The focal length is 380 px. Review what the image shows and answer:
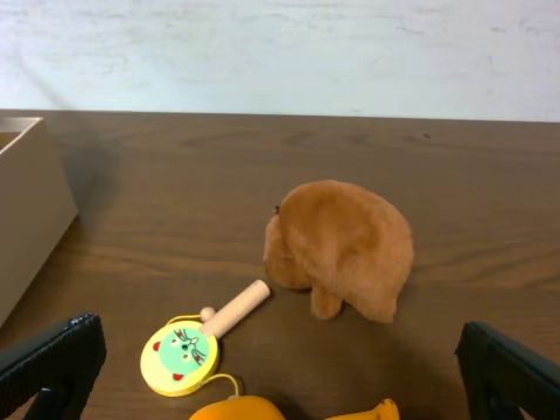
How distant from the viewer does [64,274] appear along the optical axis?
313 millimetres

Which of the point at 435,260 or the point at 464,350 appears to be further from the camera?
the point at 435,260

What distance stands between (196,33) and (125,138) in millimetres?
178

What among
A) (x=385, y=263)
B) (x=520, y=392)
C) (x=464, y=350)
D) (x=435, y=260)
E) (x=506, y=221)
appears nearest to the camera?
(x=520, y=392)

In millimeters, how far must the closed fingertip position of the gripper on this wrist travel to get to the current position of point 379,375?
177

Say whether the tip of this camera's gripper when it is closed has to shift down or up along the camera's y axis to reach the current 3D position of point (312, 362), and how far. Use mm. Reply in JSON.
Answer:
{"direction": "down", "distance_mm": 66}

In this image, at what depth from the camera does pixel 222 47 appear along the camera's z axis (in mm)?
539

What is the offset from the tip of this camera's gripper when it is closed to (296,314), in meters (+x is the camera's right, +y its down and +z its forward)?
(0.013, 0.043, 0.186)

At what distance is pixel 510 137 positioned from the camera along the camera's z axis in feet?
1.75

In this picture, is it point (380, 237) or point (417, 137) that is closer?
point (380, 237)

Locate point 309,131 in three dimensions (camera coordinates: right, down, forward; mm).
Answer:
(42, -112, 540)

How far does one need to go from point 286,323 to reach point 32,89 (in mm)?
571

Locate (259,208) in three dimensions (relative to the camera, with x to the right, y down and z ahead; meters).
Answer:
(-0.021, -0.002, 0.390)

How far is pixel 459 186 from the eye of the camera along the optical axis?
16.77 inches

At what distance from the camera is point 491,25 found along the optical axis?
513mm

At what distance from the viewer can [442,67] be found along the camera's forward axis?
0.55 meters

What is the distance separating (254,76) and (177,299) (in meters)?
0.38

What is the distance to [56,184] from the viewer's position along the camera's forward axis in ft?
1.10

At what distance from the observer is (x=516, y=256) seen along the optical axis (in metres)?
0.33

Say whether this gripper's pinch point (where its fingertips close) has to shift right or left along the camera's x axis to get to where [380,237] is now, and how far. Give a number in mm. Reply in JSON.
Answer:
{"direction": "right", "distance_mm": 65}

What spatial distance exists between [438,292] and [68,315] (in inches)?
11.18

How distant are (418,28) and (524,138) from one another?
214 millimetres

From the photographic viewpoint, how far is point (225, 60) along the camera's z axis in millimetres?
549

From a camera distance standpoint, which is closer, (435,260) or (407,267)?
(407,267)

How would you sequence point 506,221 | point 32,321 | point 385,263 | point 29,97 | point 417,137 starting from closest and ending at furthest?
point 385,263 < point 32,321 < point 506,221 < point 417,137 < point 29,97

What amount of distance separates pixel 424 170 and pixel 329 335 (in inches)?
10.53

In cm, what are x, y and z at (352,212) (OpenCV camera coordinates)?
(4.8, 0.2, 24.8)
